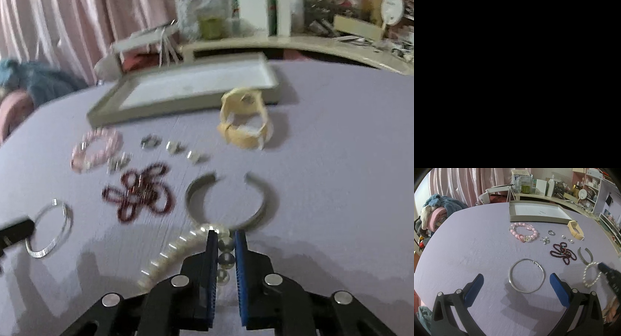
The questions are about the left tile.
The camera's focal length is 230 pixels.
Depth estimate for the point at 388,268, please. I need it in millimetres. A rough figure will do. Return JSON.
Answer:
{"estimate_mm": 111}
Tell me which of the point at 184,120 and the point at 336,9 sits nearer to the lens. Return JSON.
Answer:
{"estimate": "point at 184,120"}
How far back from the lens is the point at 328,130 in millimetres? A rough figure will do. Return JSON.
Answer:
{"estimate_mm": 233}
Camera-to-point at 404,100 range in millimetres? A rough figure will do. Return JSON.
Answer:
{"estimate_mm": 272}
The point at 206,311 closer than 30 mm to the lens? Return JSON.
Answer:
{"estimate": false}
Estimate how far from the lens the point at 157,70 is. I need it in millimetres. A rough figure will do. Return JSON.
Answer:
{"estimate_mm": 448}
